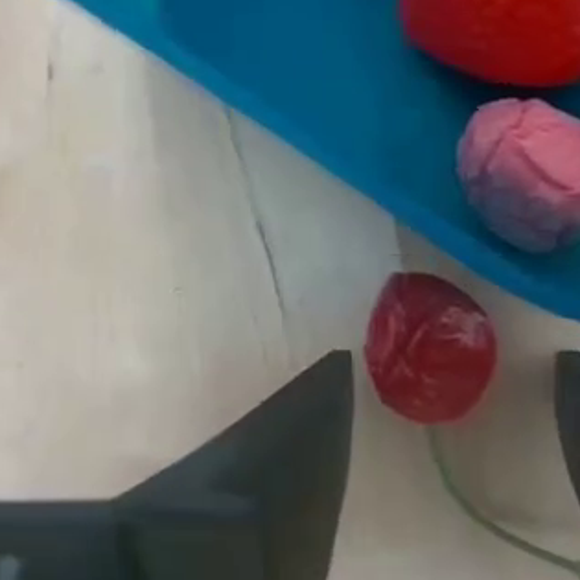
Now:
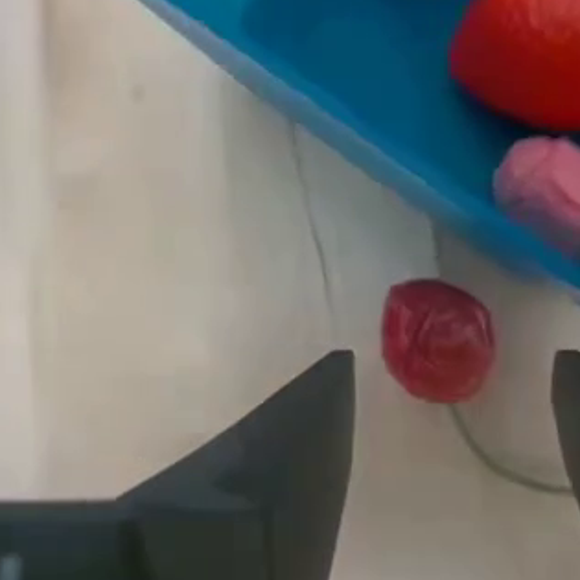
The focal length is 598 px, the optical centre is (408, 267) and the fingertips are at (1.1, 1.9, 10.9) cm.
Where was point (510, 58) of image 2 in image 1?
[467, 7]
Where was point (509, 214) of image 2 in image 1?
[473, 199]
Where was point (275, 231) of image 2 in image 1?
[215, 227]
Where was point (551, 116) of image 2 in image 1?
[521, 73]
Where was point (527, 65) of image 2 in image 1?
[488, 14]
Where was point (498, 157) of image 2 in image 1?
[461, 125]
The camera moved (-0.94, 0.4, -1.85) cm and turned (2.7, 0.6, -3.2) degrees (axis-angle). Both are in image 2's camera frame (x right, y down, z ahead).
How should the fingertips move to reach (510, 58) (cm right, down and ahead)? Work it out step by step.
Match in image 1: (467, 7)
Lens distortion: small
With the camera's turn undone = (467, 7) rotated by (-2.7, -0.6, 3.2) degrees = (473, 44)
Shift in x = 473 − 510 = -37 px
Pixels from centre = 473 − 408 = 65 px
Depth = (focal length × move right − pixels from centre × move ahead) ÷ shift = (598 × (-0.94) − 65 × (-1.85)) ÷ (-37) = (-562.12 − (-120.25)) ÷ (-37) = -441.87 ÷ (-37) = 11.9 cm
Right of the camera = (x − centre x) × depth ÷ focal length = (510 − 408) × 11.9 ÷ 598 = 2.0 cm
Down from the camera = (y − centre y) × depth ÷ focal length = (58 − 267) × 11.9 ÷ 598 = -4.2 cm
From the fingertips = (right, down, depth) − fingertips = (2.0, -4.2, 11.9) − (1.1, 1.9, 10.9) = (0.9, -6.1, 1.0) cm
Between the fingers? no
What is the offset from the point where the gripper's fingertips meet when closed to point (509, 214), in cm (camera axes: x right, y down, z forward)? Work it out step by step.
Match in image 1: (473, 199)
Lens distortion: small
With the camera's turn undone = (473, 199) rotated by (-2.7, -0.6, 3.2) degrees = (469, 231)
Shift in x = 469 − 509 = -40 px
Pixels from centre = 469 − 408 = 61 px
Depth = (focal length × move right − pixels from centre × move ahead) ÷ shift = (598 × (-0.94) − 61 × (-1.85)) ÷ (-40) = (-562.12 − (-112.85)) ÷ (-40) = -449.27 ÷ (-40) = 11.2 cm
Right of the camera = (x − centre x) × depth ÷ focal length = (509 − 408) × 11.2 ÷ 598 = 1.9 cm
Down from the camera = (y − centre y) × depth ÷ focal length = (214 − 267) × 11.2 ÷ 598 = -1.0 cm
From the fingertips = (right, down, depth) − fingertips = (1.9, -1.0, 11.2) − (1.1, 1.9, 10.9) = (0.8, -2.9, 0.3) cm
Between the fingers? no
